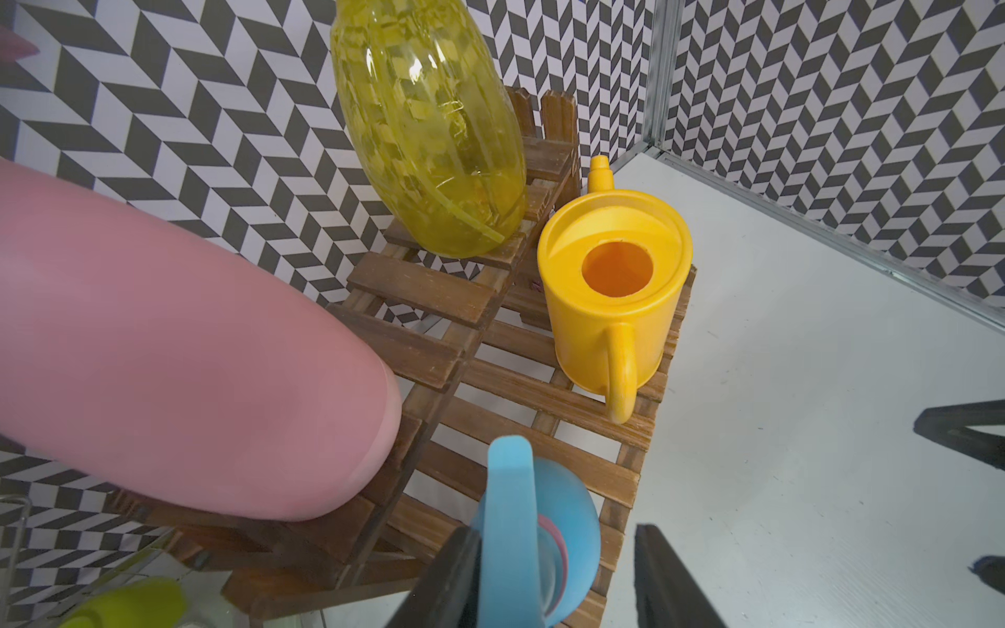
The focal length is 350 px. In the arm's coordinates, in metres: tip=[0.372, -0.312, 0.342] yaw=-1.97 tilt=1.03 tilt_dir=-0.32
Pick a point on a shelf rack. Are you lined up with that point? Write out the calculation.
Shelf rack: pixel (420, 284)
Where the gripper would land if it went straight down: (524, 528)
Gap right in the image ≈ -0.076 m
Gap up in the image ≈ 0.135 m
Image right, in the arm's axes = (cos(yaw), sin(yaw)) = (cos(-1.97), sin(-1.97)) = (-0.389, -0.921)
Image up, in the arm's axes = (-sin(yaw), cos(yaw)) = (0.921, -0.389)
Move = gap right × image right + gap up × image up = -0.076 × (-0.389, -0.921) + 0.135 × (0.921, -0.389) = (0.154, 0.017) m
New position = tip + move = (0.372, -0.312) + (0.154, 0.017) = (0.526, -0.295) m
Length of the move = √(0.154² + 0.017²) = 0.155 m
Lined up (within 0.02 m)? 0.155 ≥ 0.02, so no
